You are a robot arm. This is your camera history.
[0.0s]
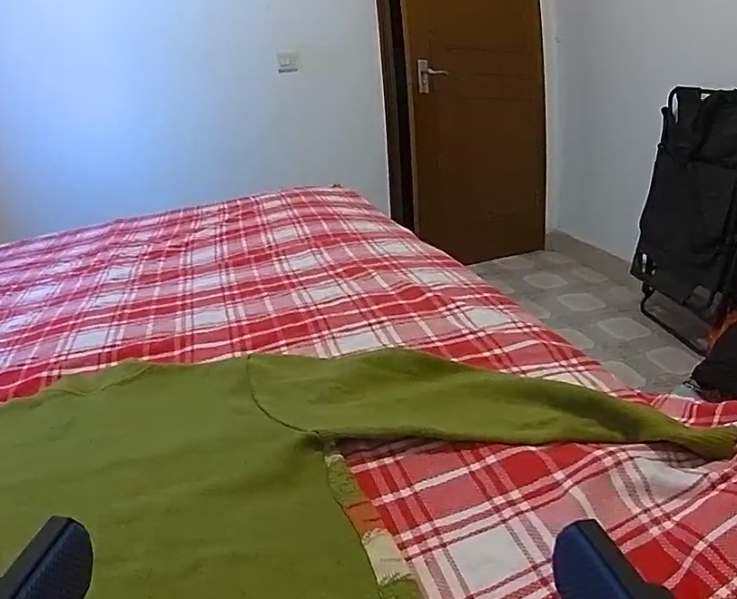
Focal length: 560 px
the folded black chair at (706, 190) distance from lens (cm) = 168
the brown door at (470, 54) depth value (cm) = 250
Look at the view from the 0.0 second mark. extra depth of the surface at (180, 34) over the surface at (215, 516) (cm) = 178
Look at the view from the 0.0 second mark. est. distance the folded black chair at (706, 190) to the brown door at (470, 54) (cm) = 133
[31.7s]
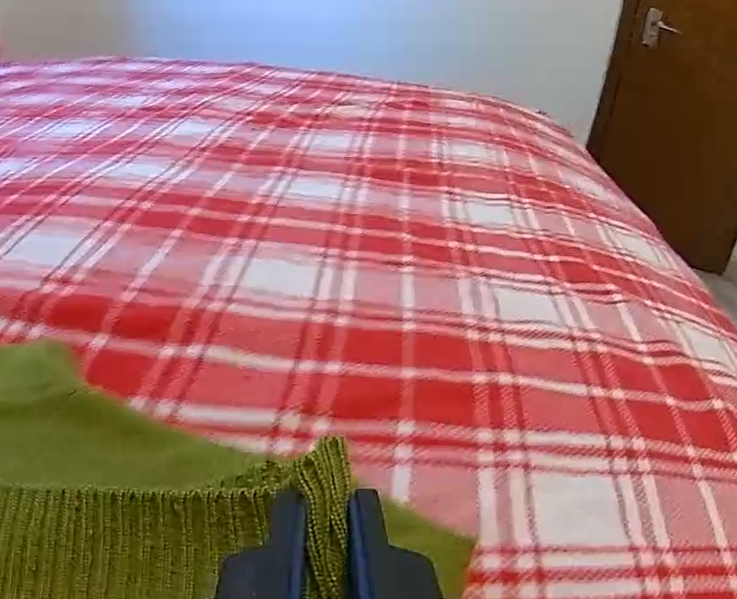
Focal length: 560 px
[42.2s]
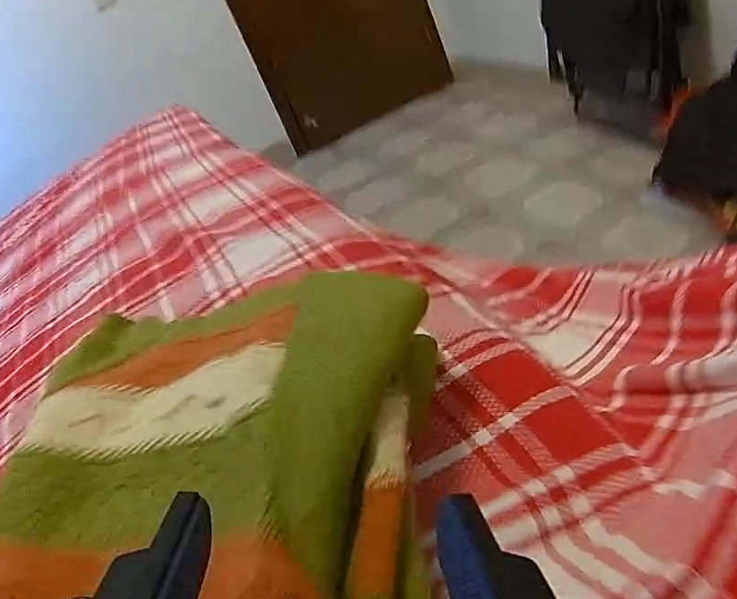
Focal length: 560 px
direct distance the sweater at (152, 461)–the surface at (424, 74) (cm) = 261
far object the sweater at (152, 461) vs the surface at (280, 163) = surface at (280, 163)
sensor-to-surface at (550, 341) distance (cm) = 36
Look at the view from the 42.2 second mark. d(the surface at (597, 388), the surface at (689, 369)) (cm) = 6
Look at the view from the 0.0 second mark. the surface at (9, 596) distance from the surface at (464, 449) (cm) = 39
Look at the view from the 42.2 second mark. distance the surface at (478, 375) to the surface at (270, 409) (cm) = 11
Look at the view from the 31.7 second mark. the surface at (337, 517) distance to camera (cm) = 11
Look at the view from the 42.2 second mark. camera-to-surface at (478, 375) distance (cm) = 25
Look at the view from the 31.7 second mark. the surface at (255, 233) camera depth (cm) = 40
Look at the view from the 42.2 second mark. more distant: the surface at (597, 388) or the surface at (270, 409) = surface at (597, 388)
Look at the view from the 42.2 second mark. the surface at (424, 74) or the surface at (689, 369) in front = surface at (689, 369)
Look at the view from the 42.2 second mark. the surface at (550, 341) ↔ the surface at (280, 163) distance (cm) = 222
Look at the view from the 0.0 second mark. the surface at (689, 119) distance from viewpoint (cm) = 176
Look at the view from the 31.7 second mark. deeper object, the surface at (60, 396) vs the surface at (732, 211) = surface at (732, 211)
